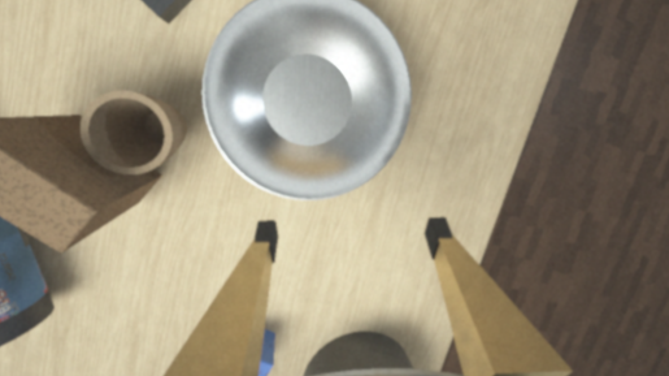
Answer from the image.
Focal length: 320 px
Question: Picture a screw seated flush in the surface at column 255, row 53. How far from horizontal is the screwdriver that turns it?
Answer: About 53 deg

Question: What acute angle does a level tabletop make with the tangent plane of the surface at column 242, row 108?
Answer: About 37 deg

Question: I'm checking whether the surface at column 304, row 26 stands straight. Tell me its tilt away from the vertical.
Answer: About 51 deg

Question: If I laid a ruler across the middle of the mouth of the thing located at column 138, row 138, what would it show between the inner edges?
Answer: About 0.040 meters

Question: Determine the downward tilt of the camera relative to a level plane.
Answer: About 73 deg

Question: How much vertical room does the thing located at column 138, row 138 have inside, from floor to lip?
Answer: About 0.054 meters

